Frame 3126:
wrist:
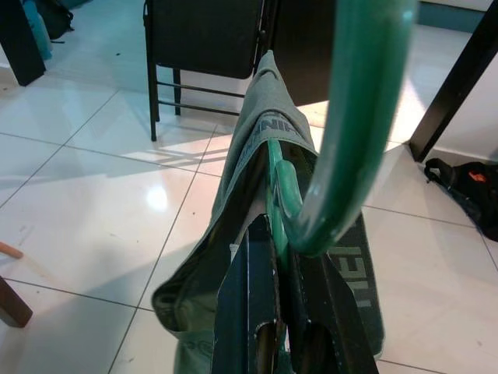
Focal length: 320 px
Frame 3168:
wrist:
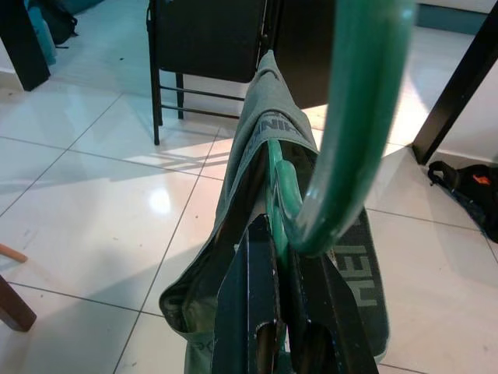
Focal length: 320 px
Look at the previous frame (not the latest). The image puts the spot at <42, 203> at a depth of 39in.
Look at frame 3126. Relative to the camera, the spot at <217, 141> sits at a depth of 51in.
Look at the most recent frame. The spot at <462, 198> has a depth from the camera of 47in.
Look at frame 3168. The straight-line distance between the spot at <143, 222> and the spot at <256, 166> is 36in.
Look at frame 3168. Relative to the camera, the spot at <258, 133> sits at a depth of 6in.
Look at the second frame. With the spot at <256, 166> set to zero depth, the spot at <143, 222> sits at 34in.
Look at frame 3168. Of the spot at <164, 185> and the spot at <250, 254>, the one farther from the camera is the spot at <164, 185>.
